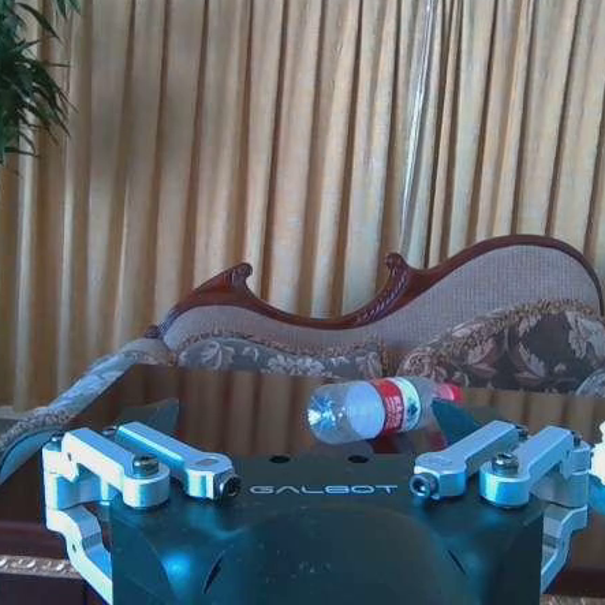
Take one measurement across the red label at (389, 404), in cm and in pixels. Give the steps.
Physical size ≈ 5.8 cm
Opposite edges: (385, 378), (394, 432)
Apparent size = √((394 - 385)² + (432 - 378)²) = 55 px
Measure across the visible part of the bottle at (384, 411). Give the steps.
Physical size ≈ 6.0 cm
Opposite edges: (381, 379), (387, 435)
Apparent size = √((387 - 381)² + (435 - 379)²) = 56 px
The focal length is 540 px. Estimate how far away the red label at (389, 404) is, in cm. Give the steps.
Distance from the camera = focal length × physical size / apparent size = 540 × 5.8 / 55 = 56.9 cm
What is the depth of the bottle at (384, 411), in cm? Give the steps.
Distance from the camera = focal length × physical size / apparent size = 540 × 6.0 / 56 = 57.9 cm
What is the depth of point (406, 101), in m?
2.44
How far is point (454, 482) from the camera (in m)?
0.15
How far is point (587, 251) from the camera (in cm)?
254.2
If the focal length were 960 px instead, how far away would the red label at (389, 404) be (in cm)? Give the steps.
Distance from the camera = focal length × physical size / apparent size = 960 × 5.8 / 55 = 101.2 cm
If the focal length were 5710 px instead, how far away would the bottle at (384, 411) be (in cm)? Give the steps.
Distance from the camera = focal length × physical size / apparent size = 5710 × 6.0 / 56 = 611.8 cm
